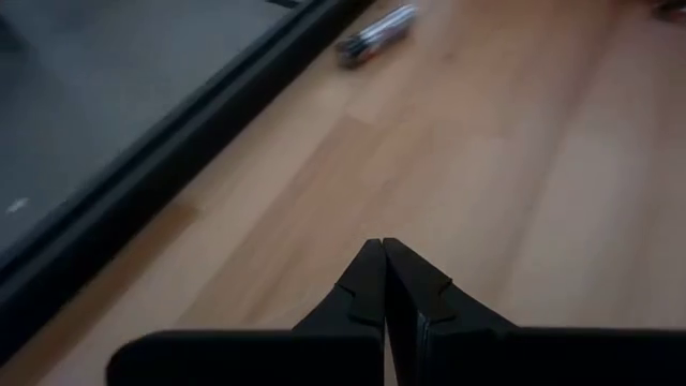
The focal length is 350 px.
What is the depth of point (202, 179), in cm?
15.5
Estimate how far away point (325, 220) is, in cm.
13.8
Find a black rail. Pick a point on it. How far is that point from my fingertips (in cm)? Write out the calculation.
Where the fingertips would meet: at (377, 257), depth ≈ 11.0 cm
Black rail: at (161, 171), depth ≈ 14.5 cm
Ahead = object depth − fingertip depth = 14.5 − 11.0 = 3.5 cm
Right of the fingertips ≈ -8.7 cm
Down from the fingertips ≈ -3.0 cm
Distance = √(ahead² + right² + down²) = √(3.5² + (-8.7)² + (-3.0)²) = 9.8 cm
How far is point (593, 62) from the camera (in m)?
0.172
